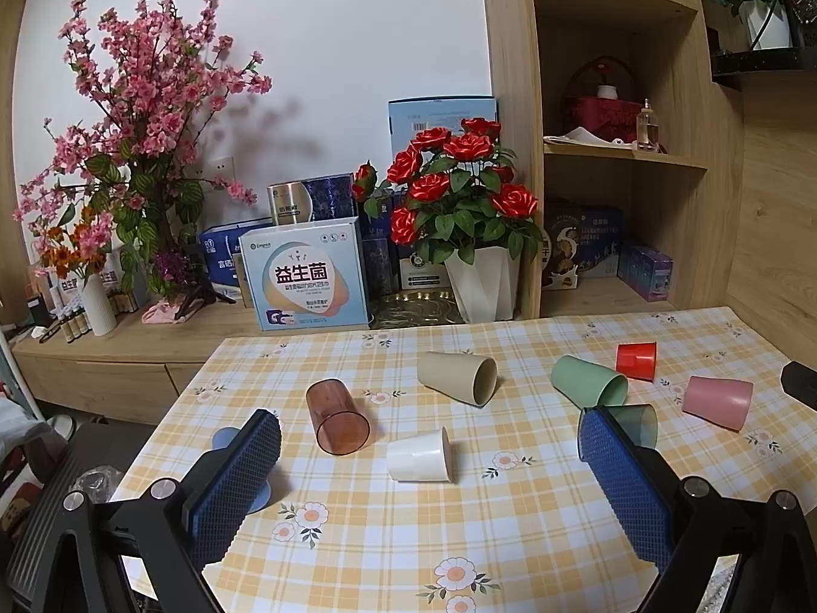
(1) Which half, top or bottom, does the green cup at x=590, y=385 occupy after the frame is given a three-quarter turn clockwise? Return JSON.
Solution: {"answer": "top"}
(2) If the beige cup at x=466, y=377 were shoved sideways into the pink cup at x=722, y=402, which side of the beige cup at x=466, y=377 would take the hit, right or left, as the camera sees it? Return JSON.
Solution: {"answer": "right"}
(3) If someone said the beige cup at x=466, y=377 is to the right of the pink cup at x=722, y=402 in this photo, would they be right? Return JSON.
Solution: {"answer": "no"}
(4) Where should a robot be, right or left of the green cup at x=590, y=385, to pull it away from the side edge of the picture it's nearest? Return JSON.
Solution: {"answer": "left"}
